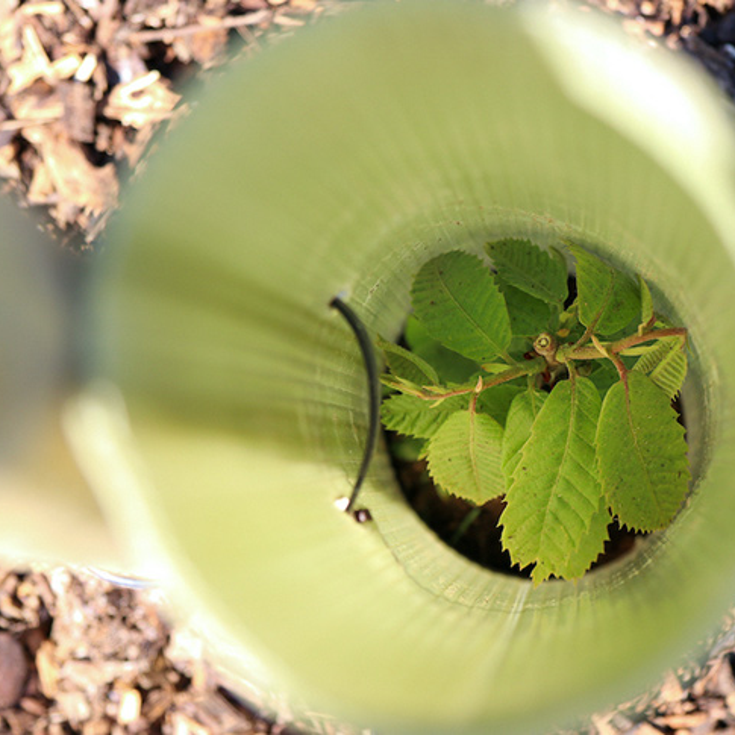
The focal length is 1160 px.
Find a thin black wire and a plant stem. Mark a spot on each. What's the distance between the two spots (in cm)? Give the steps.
Thin black wire: at (370, 393), depth ≈ 29.9 cm
Plant stem: at (481, 382), depth ≈ 30.6 cm
Difference across the image ≈ 2.9 cm
Depth difference = 30.6 - 29.9 = 0.7 cm
Total distance = √(difference across the image² + depth difference²) = √(2.9² + 0.7²) = 3.0 cm
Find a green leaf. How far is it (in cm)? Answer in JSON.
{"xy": [556, 488], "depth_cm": 29.2}
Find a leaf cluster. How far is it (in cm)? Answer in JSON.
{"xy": [544, 397], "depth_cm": 31.0}
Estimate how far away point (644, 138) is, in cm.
23.9
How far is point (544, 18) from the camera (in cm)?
23.5
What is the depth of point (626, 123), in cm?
23.9
